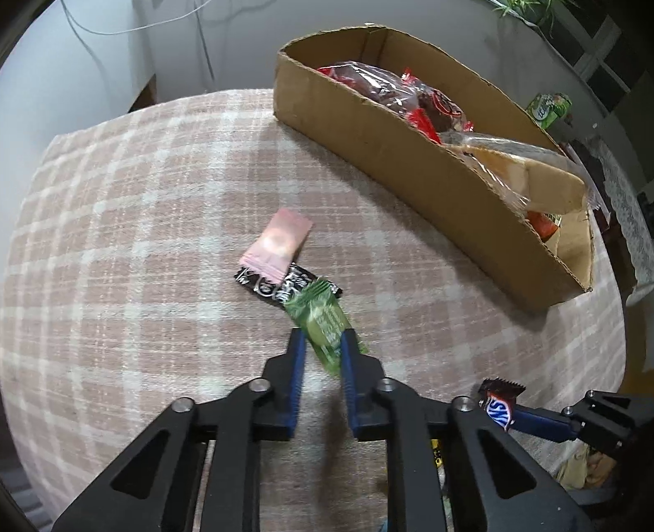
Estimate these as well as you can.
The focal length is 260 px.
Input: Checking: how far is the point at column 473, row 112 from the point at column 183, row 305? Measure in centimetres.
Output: ~30.4 cm
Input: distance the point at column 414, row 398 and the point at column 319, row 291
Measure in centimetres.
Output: ~7.0 cm
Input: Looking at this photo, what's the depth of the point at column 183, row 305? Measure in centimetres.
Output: ~11.9 cm
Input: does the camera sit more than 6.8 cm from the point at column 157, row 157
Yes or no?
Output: Yes
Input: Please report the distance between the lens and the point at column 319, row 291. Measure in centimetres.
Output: ~12.5 cm
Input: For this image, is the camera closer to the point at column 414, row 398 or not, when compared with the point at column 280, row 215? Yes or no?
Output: Yes
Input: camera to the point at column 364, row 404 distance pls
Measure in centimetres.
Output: ~7.1 cm
